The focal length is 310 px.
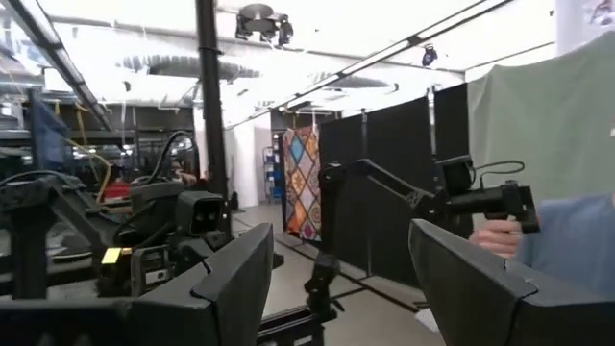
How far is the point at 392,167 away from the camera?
116.85 inches

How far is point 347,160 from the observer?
348.5 centimetres

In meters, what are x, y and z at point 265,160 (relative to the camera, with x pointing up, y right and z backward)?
(0.282, -0.820, -5.779)

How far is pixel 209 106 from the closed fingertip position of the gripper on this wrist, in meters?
0.64

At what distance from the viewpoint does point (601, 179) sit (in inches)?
63.89

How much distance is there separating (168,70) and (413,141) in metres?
3.41

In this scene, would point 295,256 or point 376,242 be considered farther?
point 295,256

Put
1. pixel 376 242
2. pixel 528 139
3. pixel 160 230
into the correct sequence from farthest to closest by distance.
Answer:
pixel 376 242 → pixel 528 139 → pixel 160 230

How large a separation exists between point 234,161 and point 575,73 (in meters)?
4.93

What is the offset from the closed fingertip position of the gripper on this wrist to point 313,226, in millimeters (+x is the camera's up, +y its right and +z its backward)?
(-683, 43, -4258)

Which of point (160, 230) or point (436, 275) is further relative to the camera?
point (160, 230)

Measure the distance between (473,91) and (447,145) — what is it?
466 mm

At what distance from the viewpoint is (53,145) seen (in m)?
1.08

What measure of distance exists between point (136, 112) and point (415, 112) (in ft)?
15.23

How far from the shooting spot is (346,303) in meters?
2.76

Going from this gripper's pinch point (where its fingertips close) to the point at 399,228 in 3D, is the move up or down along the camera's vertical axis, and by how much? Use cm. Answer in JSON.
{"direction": "down", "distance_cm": 48.0}

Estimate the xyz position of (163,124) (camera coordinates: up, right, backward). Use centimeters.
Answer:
(90.0, -254.0, -538.5)

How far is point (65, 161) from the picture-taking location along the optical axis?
1.25 metres

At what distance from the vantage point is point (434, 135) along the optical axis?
8.426 ft

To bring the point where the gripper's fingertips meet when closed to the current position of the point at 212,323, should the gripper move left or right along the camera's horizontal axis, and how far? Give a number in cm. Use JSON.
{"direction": "left", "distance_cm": 2.9}

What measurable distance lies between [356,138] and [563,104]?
183.9 cm

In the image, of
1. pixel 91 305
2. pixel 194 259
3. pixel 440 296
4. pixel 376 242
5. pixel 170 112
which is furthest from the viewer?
pixel 170 112

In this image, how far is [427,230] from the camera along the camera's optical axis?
0.306 feet

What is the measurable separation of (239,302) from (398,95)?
5.90 meters

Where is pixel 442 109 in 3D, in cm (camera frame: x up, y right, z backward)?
(54.1, 106.7, -249.6)

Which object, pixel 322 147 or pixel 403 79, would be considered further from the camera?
pixel 403 79

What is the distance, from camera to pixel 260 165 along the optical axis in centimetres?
580.1
